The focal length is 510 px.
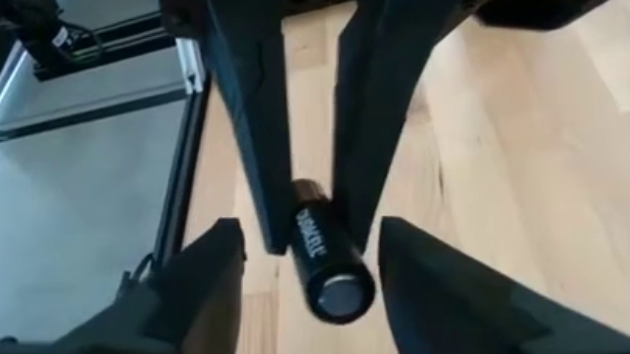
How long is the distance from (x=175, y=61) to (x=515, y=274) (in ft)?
1.624

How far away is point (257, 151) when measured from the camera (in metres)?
0.117

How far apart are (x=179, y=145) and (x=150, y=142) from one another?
8.0 centimetres

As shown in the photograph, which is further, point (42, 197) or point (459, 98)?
point (42, 197)

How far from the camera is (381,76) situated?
123mm

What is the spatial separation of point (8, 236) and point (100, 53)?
1404 millimetres

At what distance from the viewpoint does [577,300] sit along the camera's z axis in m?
0.347

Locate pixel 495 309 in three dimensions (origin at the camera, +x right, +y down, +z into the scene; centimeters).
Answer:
(2.4, 1.8, 7.1)

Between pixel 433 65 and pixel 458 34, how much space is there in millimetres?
51

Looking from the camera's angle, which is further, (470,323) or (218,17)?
(218,17)

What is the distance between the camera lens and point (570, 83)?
45.6 cm

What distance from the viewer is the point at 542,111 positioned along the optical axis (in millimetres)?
446

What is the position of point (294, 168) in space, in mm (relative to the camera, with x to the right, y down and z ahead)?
(-20, -8, 478)

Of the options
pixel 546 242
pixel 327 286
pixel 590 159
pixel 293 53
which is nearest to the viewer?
pixel 327 286

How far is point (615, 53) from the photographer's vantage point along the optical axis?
463 mm

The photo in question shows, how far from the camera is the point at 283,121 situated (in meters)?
0.118

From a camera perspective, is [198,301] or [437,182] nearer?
[198,301]

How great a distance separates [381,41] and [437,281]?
6.4 cm

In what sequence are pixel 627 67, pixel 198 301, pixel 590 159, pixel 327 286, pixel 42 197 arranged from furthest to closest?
pixel 42 197, pixel 627 67, pixel 590 159, pixel 327 286, pixel 198 301

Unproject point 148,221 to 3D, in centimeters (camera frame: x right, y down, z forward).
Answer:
(-16.4, 4.3, 48.7)

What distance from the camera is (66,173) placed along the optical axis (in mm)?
1896

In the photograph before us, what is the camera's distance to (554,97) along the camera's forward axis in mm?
451

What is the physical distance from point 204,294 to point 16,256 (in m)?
1.927
